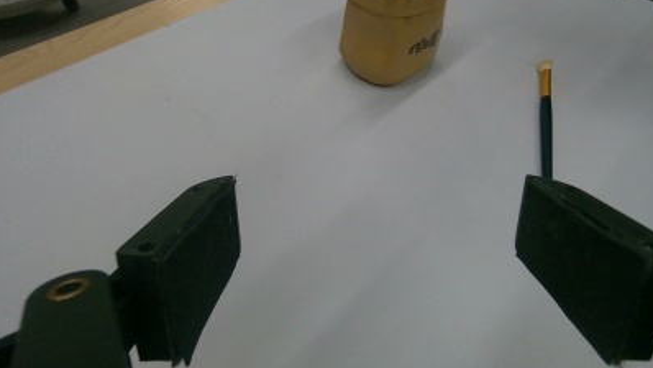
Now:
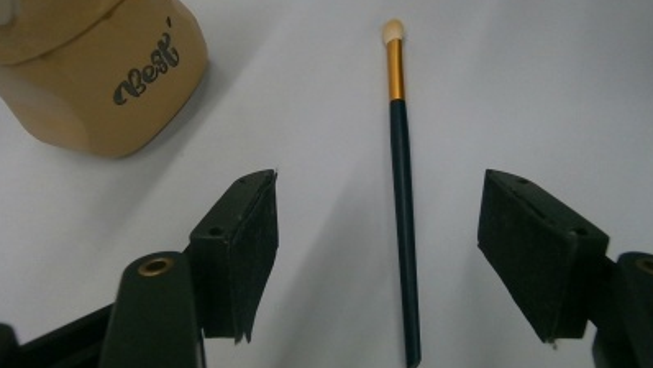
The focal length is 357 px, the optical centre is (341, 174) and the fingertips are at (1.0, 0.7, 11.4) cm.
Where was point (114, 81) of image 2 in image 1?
[416, 40]
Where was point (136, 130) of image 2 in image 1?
[403, 72]
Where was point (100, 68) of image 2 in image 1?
[417, 31]
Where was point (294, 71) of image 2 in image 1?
[482, 72]
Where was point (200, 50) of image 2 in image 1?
[437, 46]
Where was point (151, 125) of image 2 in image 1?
[408, 73]
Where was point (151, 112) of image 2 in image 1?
[413, 65]
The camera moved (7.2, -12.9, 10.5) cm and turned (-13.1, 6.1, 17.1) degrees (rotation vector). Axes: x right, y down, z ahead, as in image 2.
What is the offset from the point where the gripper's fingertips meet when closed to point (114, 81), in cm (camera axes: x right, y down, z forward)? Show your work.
Same point in image 1: (416, 40)
Lens distortion: small
Without the rotation = (416, 40) rotated by (13.1, -6.1, -17.1) degrees = (324, -74)
Disparity in x = 324 - 114 = 210 px
Pixels from centre = 324 - 341 = -17 px
Depth = (focal length * move right - pixels from centre * move ahead) / disparity = (357 * 7.2 - (-17) * 10.5) / 210 = (2570.4 - (-178.5)) / 210 = 2748.9 / 210 = 13.1 cm
Right of the camera = (x - centre x) * depth / focal length = (114 - 341) * 13.1 / 357 = -8.3 cm
Down from the camera = (y - centre y) * depth / focal length = (81 - 174) * 13.1 / 357 = -3.4 cm
From the fingertips = (right, down, depth) - fingertips = (-8.3, -3.4, 13.1) - (1.0, 0.7, 11.4) = (-9.3, -4.1, 1.7) cm
If I closed now, would that point be between the fingertips? no
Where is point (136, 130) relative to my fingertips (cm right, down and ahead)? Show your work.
Same point in image 1: (403, 72)
Lens distortion: small
Without the rotation = (403, 72) rotated by (13.1, -6.1, -17.1) degrees = (321, -32)
Disparity in x = 321 - 136 = 185 px
Pixels from centre = 321 - 341 = -20 px
Depth = (focal length * move right - pixels from centre * move ahead) / disparity = (357 * 7.2 - (-20) * 10.5) / 185 = (2570.4 - (-210)) / 185 = 2780.4 / 185 = 15.0 cm
Right of the camera = (x - centre x) * depth / focal length = (136 - 341) * 15.0 / 357 = -8.6 cm
Down from the camera = (y - centre y) * depth / focal length = (130 - 174) * 15.0 / 357 = -1.8 cm
From the fingertips = (right, down, depth) - fingertips = (-8.6, -1.8, 15.0) - (1.0, 0.7, 11.4) = (-9.6, -2.5, 3.6) cm
If I closed now, would that point be between the fingertips? no
